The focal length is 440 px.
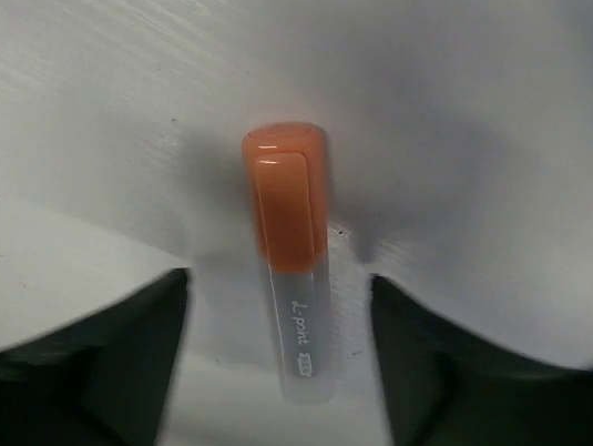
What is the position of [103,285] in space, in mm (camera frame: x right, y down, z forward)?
(-74, 24, 164)

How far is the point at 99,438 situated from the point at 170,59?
9.8 cm

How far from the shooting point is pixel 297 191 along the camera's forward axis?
0.127m

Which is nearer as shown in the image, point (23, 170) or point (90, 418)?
point (90, 418)

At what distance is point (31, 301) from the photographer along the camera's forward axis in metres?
0.169

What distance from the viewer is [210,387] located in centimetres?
19.3

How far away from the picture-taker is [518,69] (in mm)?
125

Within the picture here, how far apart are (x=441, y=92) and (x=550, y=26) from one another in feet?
0.106

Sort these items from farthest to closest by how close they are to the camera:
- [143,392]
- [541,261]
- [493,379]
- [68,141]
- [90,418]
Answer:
[541,261], [68,141], [143,392], [90,418], [493,379]

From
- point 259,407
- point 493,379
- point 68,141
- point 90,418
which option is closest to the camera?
point 493,379

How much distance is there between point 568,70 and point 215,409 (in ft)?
0.624

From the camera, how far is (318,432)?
20.8cm

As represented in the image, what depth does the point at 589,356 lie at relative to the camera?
0.594ft

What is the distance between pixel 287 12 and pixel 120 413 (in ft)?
0.352

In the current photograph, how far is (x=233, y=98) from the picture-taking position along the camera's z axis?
129 mm

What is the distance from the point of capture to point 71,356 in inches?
2.94

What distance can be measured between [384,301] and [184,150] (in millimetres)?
76

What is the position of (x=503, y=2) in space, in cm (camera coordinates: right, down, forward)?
(5.5, -5.9, 11.7)

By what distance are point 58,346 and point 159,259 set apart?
78mm

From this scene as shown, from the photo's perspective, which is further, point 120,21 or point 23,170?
point 23,170

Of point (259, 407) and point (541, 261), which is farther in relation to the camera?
point (259, 407)

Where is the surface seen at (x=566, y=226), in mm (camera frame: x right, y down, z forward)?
(94, 1, 150)

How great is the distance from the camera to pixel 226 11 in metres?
0.118
